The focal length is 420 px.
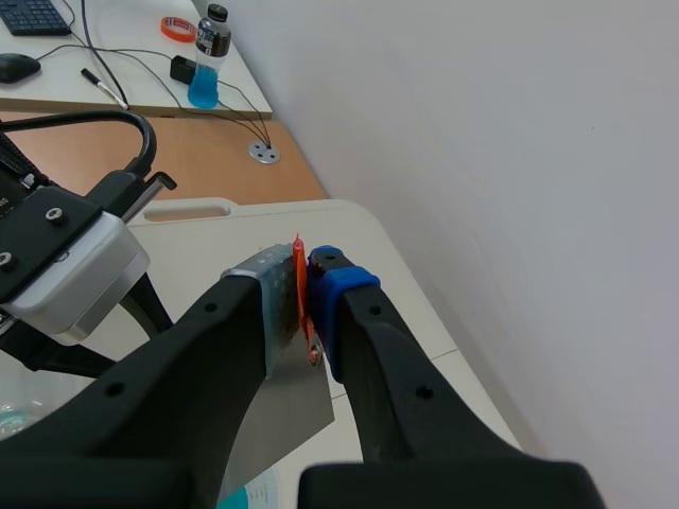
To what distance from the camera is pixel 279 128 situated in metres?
1.04

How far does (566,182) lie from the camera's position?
537 mm

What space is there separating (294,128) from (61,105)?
490mm

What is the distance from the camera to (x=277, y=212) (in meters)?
0.56

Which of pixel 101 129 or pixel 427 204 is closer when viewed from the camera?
pixel 427 204

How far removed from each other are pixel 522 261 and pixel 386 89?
0.40 m

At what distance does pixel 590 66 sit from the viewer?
49.2 centimetres

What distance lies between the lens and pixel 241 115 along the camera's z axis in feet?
3.32

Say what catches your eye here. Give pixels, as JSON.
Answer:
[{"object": "thin orange handle", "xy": [300, 277]}]

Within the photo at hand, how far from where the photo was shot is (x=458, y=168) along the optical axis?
2.178 feet

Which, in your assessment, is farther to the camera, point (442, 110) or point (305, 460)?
point (442, 110)

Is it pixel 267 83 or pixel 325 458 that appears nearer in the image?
pixel 325 458

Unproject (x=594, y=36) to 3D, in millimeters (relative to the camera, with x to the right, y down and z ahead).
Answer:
(293, -255, 483)

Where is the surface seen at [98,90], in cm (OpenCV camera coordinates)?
(-51.8, -33.8, 85.7)

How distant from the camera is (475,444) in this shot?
0.06 m

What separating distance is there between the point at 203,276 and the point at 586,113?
495 mm

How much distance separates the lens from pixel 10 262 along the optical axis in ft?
0.50

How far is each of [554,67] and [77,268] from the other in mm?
575
